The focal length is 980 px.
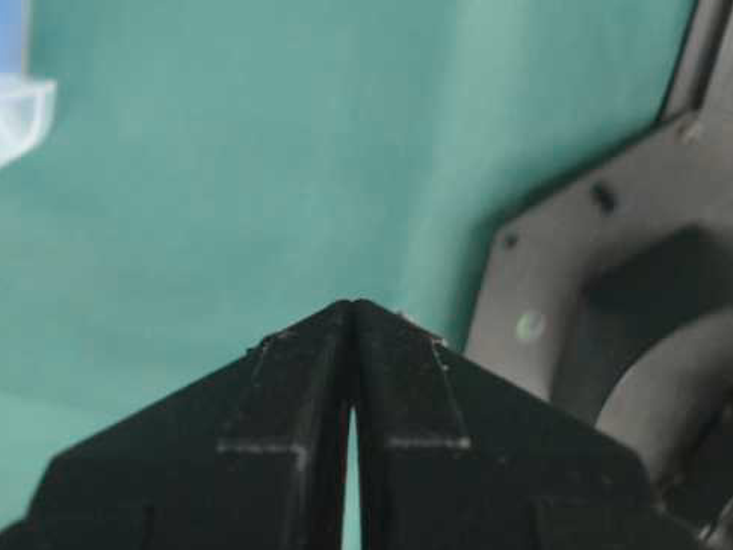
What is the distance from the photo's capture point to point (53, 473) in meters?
0.085

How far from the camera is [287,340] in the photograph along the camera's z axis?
127 mm

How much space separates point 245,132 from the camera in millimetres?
411

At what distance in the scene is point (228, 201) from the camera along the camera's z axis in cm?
42.2

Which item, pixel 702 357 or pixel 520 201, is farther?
pixel 520 201

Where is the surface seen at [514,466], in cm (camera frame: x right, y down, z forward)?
(1.3, 1.7, 8.7)

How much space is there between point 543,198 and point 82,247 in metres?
0.202

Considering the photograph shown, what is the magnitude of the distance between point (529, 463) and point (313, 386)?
3.2cm

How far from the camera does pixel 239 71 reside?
40.3cm

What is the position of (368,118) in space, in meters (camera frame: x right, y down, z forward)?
(0.001, -0.065, 0.406)

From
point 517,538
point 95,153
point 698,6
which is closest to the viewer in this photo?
point 517,538

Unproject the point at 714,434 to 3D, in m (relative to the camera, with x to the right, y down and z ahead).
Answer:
(0.118, 0.054, 0.335)

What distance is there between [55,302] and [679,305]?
27.0cm

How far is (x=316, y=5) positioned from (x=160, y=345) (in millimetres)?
168

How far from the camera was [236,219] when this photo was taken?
42.5 cm

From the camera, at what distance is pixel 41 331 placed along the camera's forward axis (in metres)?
0.449

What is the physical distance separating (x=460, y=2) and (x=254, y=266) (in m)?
0.142

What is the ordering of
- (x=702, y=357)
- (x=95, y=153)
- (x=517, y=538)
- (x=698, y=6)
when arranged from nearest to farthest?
1. (x=517, y=538)
2. (x=702, y=357)
3. (x=698, y=6)
4. (x=95, y=153)

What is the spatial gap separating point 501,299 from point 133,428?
320 millimetres

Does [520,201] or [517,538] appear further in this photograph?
[520,201]

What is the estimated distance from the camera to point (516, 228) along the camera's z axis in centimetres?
39.3

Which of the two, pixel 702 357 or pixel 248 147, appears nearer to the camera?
pixel 702 357

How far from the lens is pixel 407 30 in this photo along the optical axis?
15.45 inches
